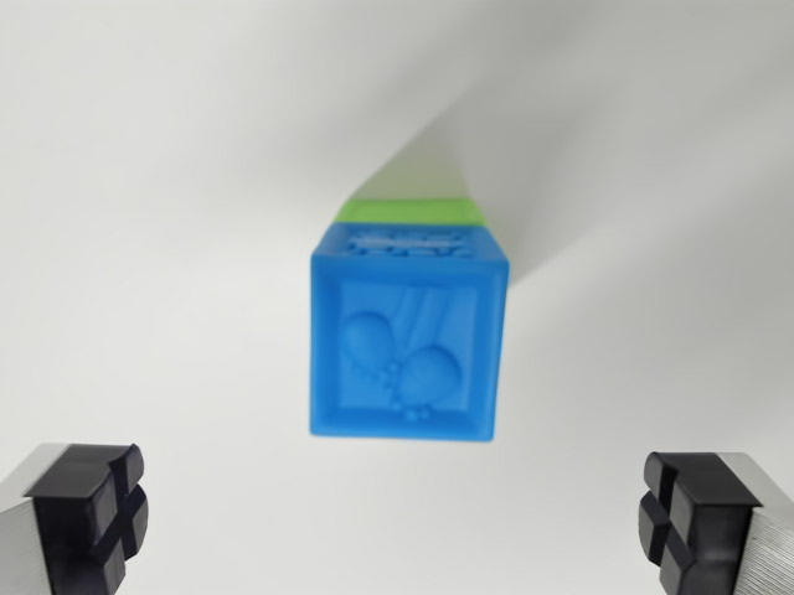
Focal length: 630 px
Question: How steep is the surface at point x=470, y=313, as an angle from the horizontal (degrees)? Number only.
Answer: 7

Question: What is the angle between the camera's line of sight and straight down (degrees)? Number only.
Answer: 18

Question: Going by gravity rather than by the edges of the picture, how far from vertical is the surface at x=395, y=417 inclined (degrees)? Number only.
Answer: 71

